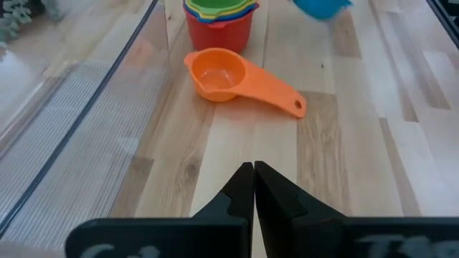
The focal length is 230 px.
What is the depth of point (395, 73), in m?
0.290
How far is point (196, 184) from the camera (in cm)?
19.9
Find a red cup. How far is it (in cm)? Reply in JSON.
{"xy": [225, 34], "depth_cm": 26.1}
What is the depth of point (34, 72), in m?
0.270
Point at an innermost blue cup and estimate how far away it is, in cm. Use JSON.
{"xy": [234, 16], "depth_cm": 24.9}
